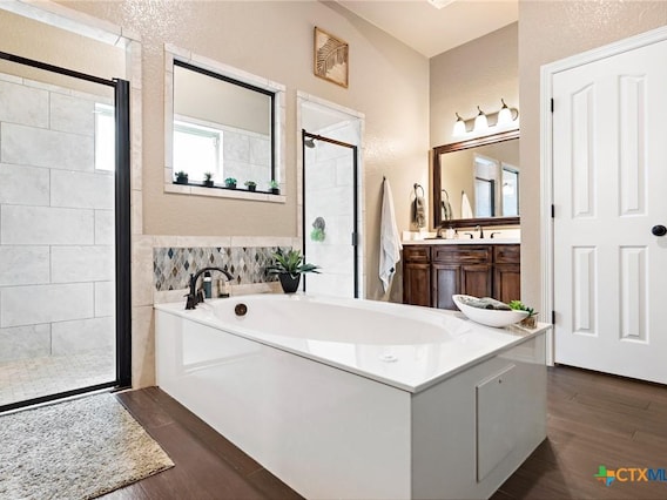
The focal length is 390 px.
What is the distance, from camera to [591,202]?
8.69ft

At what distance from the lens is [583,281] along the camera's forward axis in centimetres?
268

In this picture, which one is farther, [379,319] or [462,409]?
[379,319]

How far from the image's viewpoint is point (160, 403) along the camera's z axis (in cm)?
214

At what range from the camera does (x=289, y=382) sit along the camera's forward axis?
1379mm

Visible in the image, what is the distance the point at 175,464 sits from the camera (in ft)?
5.00

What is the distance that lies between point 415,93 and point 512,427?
3.77 m

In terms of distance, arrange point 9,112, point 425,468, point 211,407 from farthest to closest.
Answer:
point 9,112 > point 211,407 > point 425,468

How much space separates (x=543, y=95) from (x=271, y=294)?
8.04 feet

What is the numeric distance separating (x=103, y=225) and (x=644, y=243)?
12.8 feet

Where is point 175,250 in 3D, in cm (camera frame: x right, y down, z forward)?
(-105, 0, 253)

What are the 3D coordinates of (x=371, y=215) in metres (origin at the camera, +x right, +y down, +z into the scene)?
(0.37, -0.34, 3.86)

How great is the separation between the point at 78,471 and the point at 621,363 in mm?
3022

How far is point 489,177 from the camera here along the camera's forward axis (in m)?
3.95

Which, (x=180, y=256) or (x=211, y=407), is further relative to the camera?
(x=180, y=256)

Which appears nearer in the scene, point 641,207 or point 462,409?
point 462,409

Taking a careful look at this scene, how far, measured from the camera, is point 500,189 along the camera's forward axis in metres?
3.83

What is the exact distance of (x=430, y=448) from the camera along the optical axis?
3.49 feet

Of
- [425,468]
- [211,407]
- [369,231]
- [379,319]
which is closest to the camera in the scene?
[425,468]

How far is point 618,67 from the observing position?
2.55 m

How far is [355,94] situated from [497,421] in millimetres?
3139

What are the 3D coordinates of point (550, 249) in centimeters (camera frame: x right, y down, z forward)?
(153, 0, 281)

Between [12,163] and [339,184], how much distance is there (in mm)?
2701
